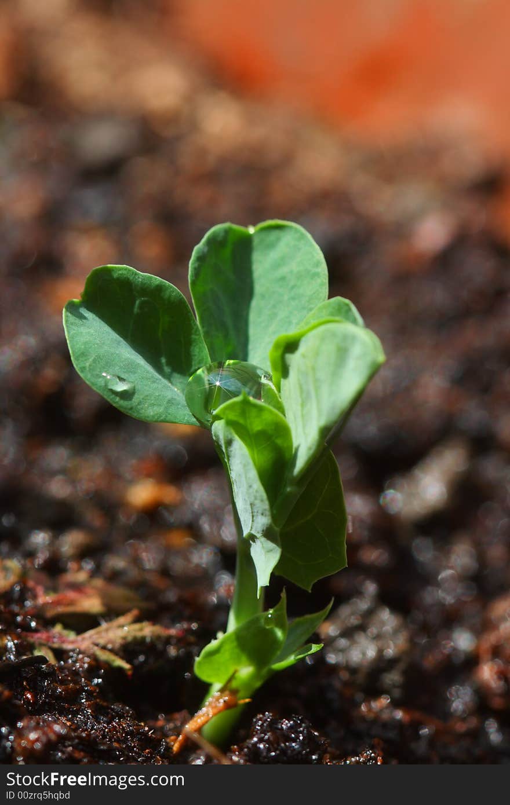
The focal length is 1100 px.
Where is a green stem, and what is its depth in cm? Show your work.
Position in the image: (235, 619)
Opposite edges: (218, 745), (233, 501)
Size in pixels = sqrt((233 - 218)^2 + (745 - 501)^2) = 244 px
True size: about 2.2 cm
Depth = focal length * true size / size in pixels = 1100 * 2.2 / 244 = 9.9 cm
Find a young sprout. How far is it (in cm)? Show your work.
Position in the image: (249, 414)
Opposite edges: (212, 229), (285, 668)
Size in pixels = sqrt((285 - 212)^2 + (668 - 229)^2) = 445 px
True size: about 3.9 cm
Depth = focal length * true size / size in pixels = 1100 * 3.9 / 445 = 9.6 cm
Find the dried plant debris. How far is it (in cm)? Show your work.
Position in the image: (103, 638)
Opposite edges: (29, 641), (177, 633)
Size in pixels = sqrt((177 - 29)^2 + (641 - 633)^2) = 148 px
True size: about 1.5 cm
Depth = focal length * true size / size in pixels = 1100 * 1.5 / 148 = 11.1 cm
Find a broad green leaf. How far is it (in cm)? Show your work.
Position in the image: (249, 501)
Opposite edges: (222, 419), (268, 582)
Size in pixels = sqrt((268 - 222)^2 + (582 - 419)^2) = 169 px
True size: about 1.4 cm
Depth = focal length * true size / size in pixels = 1100 * 1.4 / 169 = 9.1 cm
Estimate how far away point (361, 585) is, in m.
0.135
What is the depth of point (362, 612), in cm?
12.9
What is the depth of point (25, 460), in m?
0.146
